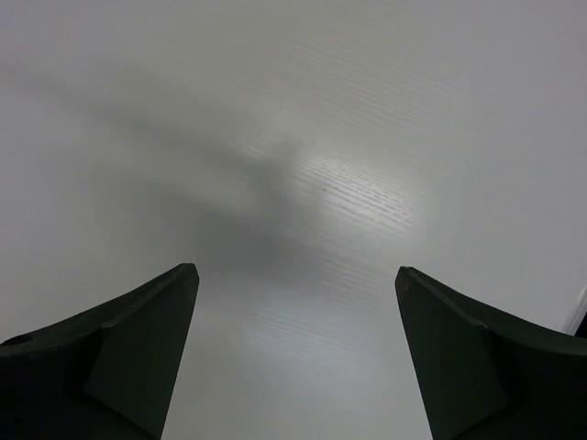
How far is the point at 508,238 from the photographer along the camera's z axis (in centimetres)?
28.3

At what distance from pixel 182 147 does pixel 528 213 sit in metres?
0.269

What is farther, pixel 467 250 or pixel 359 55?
pixel 467 250

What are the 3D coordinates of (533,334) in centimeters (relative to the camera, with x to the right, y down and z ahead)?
(5.1, 2.4, 7.9)

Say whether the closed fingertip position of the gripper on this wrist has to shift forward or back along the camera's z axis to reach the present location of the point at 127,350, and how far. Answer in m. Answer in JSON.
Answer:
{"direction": "back", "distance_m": 0.059}

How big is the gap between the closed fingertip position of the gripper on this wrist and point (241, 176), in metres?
0.134

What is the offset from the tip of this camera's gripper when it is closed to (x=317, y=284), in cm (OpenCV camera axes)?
(1.6, 2.5, 13.1)

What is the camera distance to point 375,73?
0.258 meters

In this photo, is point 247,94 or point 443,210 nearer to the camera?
point 247,94

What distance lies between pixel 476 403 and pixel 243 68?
0.793 ft

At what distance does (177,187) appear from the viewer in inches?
10.33

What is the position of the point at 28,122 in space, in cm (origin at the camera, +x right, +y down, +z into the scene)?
(-19.0, -7.2, 25.0)

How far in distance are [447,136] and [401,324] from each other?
0.150 metres

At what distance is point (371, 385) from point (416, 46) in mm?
265

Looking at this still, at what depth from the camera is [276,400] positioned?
0.960ft

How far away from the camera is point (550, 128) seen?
10.71 inches

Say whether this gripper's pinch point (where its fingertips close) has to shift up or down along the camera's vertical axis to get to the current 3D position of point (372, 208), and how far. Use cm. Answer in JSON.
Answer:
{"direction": "up", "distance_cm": 3.4}

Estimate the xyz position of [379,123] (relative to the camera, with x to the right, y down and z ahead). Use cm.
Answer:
(5.8, -7.4, 26.4)

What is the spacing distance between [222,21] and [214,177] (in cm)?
10.8

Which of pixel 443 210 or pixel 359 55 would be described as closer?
pixel 359 55

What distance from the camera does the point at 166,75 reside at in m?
0.250

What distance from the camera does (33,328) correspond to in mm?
272

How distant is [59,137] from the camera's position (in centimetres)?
25.2

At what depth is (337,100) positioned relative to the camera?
0.260 m

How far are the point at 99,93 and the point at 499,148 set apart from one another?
0.966ft
